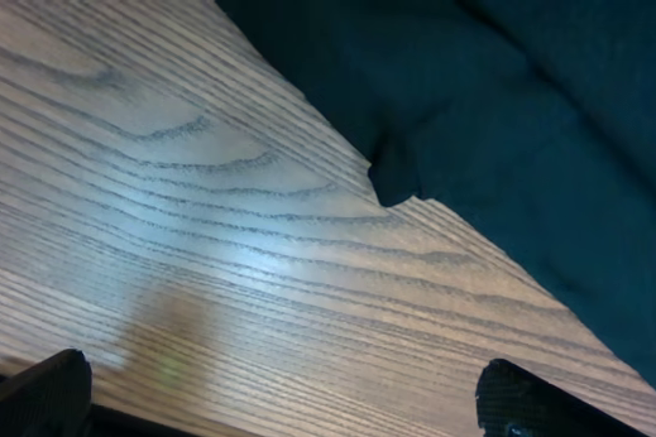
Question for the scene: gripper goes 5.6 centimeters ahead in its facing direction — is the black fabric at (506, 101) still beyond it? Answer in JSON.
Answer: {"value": true}
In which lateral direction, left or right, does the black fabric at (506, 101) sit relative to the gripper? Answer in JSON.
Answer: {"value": "right"}
